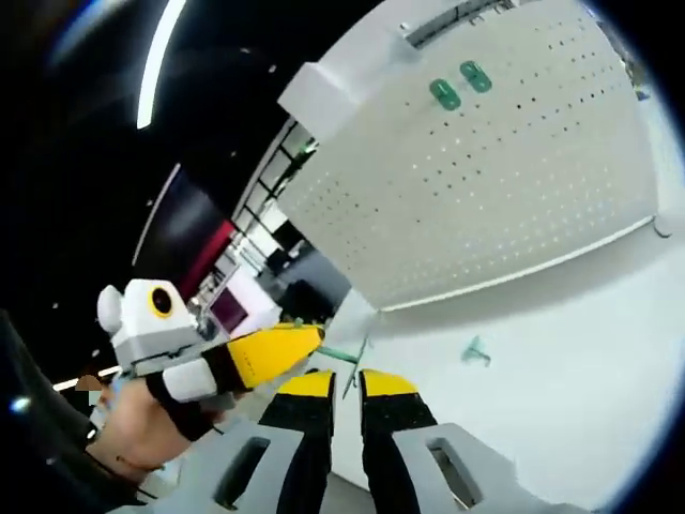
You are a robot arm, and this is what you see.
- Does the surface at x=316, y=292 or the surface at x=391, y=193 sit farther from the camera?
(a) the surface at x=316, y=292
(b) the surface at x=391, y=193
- (a)
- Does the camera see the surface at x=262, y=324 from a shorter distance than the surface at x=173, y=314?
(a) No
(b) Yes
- (a)
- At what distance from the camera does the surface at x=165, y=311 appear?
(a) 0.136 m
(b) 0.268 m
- (a)
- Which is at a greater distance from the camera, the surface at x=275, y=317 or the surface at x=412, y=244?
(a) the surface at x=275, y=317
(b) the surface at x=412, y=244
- (a)
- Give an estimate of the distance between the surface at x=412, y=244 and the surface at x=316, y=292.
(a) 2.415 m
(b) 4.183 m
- (a)
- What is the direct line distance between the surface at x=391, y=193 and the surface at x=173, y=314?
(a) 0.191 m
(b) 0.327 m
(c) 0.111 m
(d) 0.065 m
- (b)
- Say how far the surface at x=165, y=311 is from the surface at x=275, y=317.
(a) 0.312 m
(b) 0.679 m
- (b)
